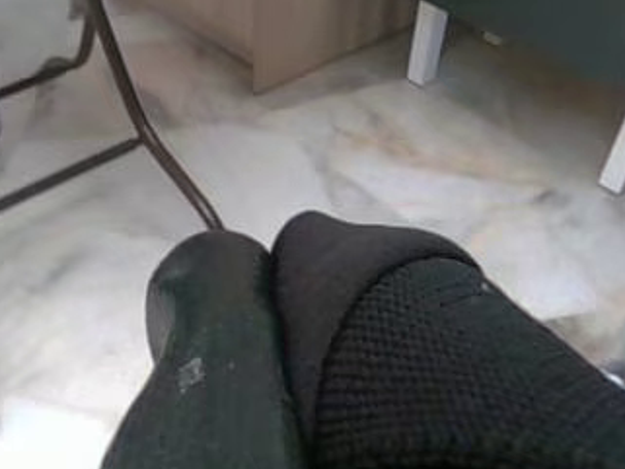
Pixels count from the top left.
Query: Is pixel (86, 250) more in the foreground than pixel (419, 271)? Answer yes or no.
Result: No.
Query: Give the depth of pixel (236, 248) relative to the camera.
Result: Roughly 9.1 centimetres.
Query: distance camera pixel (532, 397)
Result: Roughly 7.0 centimetres.
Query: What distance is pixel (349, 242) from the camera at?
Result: Roughly 8.0 centimetres.
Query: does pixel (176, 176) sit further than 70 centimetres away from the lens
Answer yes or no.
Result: Yes.
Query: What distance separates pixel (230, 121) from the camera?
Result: Roughly 135.8 centimetres.
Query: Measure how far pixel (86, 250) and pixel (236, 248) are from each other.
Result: Roughly 107.8 centimetres.
